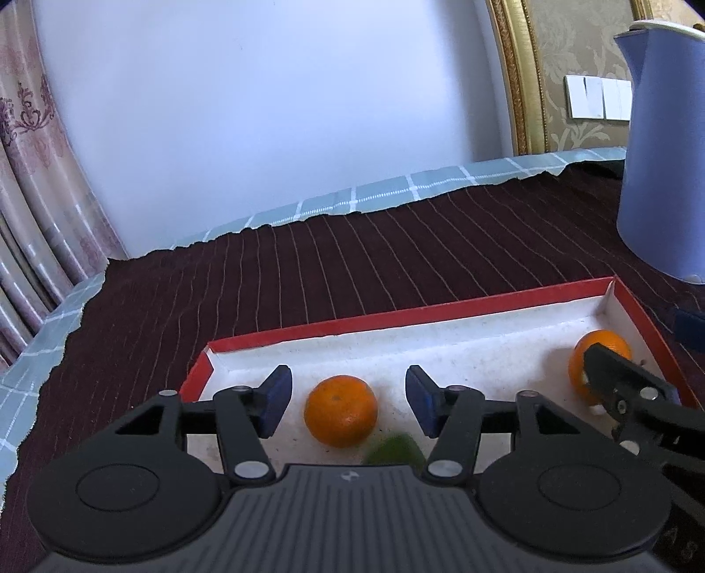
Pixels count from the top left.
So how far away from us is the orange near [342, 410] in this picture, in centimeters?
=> 17.3
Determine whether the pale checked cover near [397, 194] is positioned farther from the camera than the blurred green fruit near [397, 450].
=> yes
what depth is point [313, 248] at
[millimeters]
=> 386
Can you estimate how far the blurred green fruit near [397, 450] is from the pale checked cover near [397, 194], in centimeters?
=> 36.7
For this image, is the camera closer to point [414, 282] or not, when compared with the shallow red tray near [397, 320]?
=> no
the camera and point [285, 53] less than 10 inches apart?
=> no
